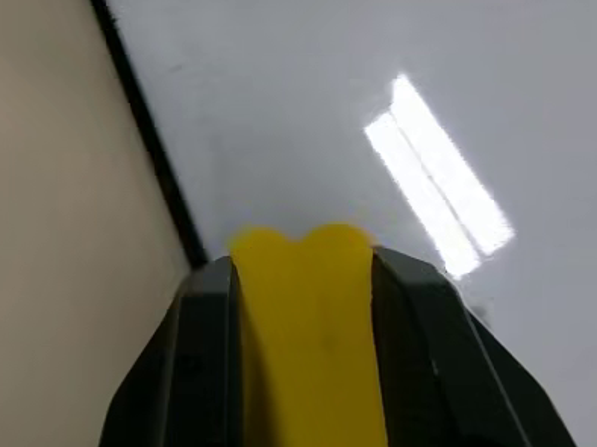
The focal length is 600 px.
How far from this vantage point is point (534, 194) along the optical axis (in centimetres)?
11.2

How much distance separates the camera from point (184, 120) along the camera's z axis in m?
0.131

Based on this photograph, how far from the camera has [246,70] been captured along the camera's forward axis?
0.132 metres

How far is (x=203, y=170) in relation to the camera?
125mm

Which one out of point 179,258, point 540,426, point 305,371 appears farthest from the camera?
point 179,258

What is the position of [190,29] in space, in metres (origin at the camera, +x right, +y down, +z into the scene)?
(-0.026, -0.046, 0.139)

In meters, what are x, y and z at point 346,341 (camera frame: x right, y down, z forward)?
(0.007, 0.017, 0.087)

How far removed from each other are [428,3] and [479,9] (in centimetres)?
1.1

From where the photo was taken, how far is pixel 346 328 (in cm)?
8.8

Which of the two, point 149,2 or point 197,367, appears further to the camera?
point 149,2

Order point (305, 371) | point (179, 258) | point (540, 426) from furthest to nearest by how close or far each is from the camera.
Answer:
point (179, 258)
point (305, 371)
point (540, 426)

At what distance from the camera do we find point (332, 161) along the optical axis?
12.1 cm

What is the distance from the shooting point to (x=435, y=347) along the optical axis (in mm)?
72

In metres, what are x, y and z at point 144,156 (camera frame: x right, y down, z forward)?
(-0.035, -0.015, 0.135)

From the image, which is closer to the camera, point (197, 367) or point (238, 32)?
point (197, 367)

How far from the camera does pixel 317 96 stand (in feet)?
0.416

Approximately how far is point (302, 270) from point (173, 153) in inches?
2.00

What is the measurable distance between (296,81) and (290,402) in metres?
0.071

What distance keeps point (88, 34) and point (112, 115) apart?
27 millimetres

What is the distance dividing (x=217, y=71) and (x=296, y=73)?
1.8 centimetres

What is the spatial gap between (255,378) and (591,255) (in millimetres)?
62

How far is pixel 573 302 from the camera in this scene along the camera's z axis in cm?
10.5

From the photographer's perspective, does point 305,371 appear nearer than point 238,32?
Yes
